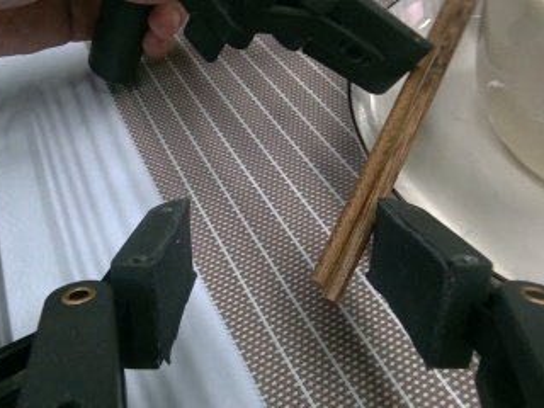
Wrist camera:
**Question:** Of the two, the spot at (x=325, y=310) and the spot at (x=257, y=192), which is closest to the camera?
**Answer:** spot at (x=325, y=310)

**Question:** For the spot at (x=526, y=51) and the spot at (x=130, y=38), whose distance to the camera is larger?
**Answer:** spot at (x=130, y=38)

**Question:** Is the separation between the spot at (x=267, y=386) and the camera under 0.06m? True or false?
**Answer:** false

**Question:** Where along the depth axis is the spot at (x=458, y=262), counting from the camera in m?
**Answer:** 0.069

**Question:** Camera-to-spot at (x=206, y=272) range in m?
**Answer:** 0.139

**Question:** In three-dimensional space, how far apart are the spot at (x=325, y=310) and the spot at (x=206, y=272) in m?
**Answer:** 0.046

